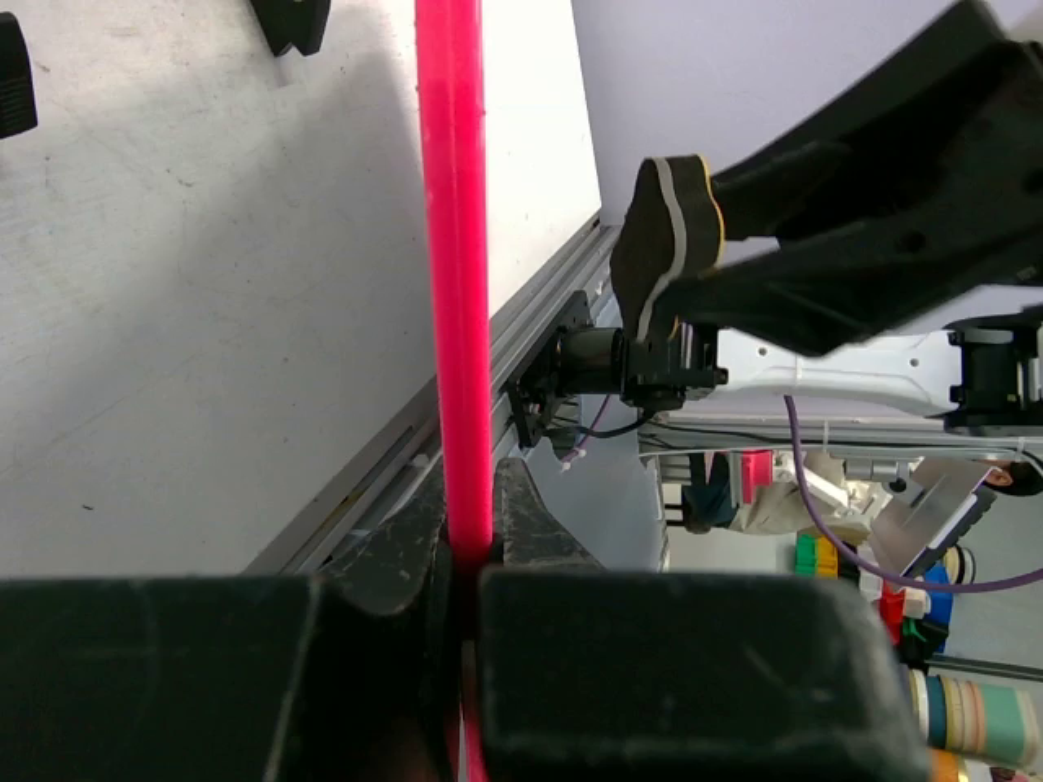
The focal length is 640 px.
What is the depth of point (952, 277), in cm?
20.8
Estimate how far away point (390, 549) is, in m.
0.09
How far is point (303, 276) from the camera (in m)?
0.31
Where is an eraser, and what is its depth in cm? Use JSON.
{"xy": [668, 228], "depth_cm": 19.7}
